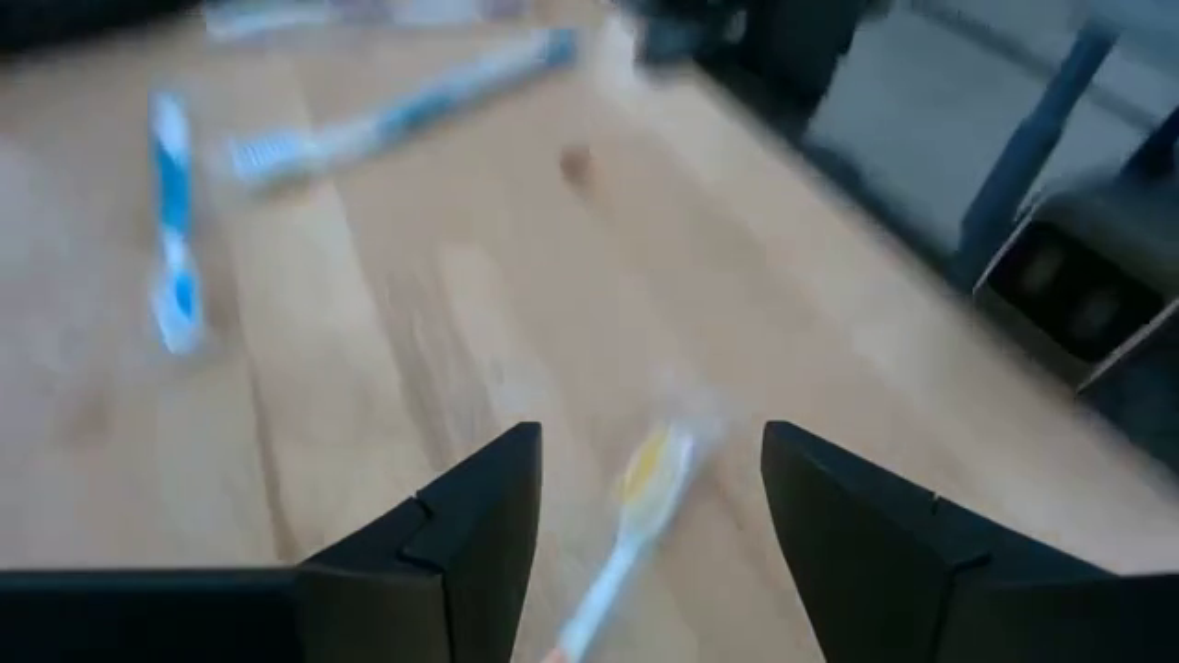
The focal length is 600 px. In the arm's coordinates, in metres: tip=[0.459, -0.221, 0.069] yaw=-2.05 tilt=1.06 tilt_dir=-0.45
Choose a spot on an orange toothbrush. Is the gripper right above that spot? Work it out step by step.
Orange toothbrush: at (623, 525)
Spot straight below the gripper: (645, 573)
Error right in the picture ≈ -0.006 m
Error up in the picture ≈ 0.013 m
Picture right, in the arm's axes = (cos(yaw), sin(yaw)) = (cos(-2.05), sin(-2.05)) = (-0.461, -0.887)
Picture up, in the arm's axes = (-sin(yaw), cos(yaw)) = (0.887, -0.461)
Move = error right * picture right + error up * picture up = -0.006 * (-0.461, -0.887) + 0.013 * (0.887, -0.461) = (0.014, -0.001) m
New position = tip + move = (0.459, -0.221) + (0.014, -0.001) = (0.473, -0.222) m
Distance to move = sqrt(0.014^2 + (-0.001)^2) = 0.014 m
Lined up (within 0.02 m)? 0.014 < 0.02, so yes
